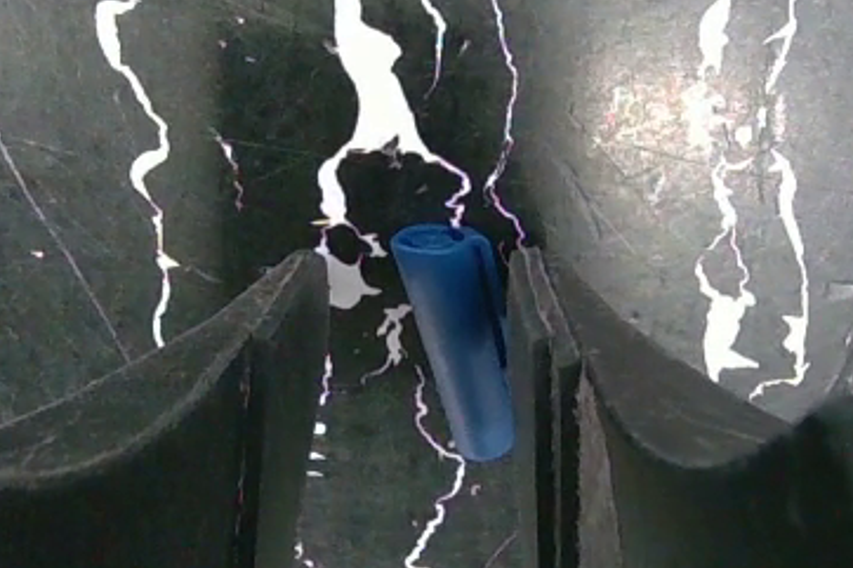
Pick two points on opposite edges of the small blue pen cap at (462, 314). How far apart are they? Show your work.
Real size ≈ 4.0 cm
Endpoints: (433, 224), (506, 451)
Size in the image = √((506 − 433)² + (451 − 224)²) = 238 px
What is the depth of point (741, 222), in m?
0.151
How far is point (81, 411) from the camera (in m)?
0.080
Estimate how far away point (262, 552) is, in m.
0.098
